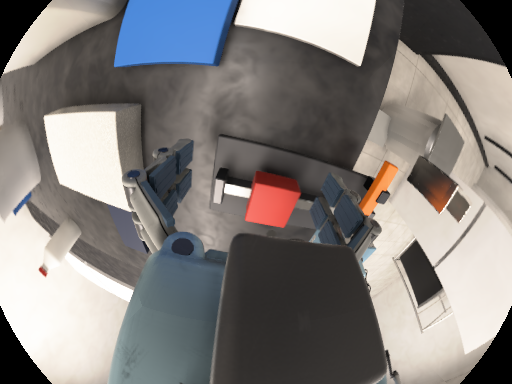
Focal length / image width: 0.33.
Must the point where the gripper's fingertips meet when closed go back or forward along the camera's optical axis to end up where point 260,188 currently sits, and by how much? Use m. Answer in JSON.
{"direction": "forward", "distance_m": 0.021}

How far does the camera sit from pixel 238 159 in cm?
19.1

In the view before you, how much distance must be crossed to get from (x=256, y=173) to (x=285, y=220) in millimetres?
65

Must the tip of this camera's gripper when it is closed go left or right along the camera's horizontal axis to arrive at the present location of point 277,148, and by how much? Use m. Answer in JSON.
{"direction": "right", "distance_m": 0.022}

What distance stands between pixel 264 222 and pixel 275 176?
0.182ft

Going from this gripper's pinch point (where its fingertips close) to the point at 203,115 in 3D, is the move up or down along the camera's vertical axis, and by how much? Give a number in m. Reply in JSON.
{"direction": "up", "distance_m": 0.074}

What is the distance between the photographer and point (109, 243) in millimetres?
345

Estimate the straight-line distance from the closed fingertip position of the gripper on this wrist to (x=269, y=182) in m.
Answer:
0.027

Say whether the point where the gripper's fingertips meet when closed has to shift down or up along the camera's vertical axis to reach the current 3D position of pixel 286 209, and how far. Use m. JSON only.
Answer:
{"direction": "down", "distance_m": 0.031}

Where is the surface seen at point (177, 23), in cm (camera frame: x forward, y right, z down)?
(9.0, -7.5, -16.2)

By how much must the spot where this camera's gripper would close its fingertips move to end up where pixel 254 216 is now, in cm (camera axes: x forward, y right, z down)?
(4.3, -0.4, 4.0)

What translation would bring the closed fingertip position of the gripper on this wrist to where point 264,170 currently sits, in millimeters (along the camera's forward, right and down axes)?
(49, 8, -14)

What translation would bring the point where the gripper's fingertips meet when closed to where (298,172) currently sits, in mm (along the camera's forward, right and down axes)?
(49, 49, -12)

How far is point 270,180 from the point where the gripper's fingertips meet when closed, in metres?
0.031

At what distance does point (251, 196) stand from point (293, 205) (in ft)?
0.155

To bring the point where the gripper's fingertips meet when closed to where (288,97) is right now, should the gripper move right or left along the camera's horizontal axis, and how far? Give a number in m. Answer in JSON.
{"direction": "right", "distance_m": 0.033}

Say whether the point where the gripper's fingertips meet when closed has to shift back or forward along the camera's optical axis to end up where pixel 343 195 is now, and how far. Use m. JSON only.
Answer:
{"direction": "back", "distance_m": 0.033}

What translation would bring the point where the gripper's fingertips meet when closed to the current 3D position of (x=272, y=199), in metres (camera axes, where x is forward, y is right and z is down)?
(0.028, 0.015, 0.020)

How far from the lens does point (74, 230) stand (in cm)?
29.9

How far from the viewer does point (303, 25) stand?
0.104m
